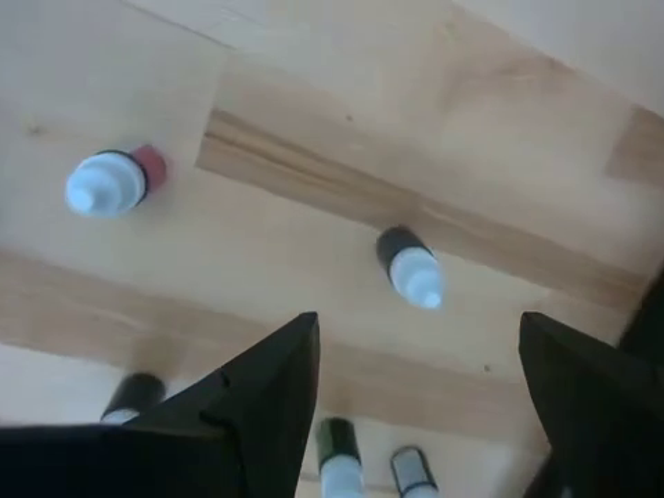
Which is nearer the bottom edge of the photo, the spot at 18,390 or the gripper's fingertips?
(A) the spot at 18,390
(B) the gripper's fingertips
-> (A)
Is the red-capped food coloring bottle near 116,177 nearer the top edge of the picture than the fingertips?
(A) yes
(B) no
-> (A)
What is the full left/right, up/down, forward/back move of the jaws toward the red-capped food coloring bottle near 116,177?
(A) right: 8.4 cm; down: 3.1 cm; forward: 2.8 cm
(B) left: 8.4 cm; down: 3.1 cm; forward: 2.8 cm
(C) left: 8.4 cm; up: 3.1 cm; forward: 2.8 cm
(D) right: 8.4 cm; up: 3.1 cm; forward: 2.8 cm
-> (C)
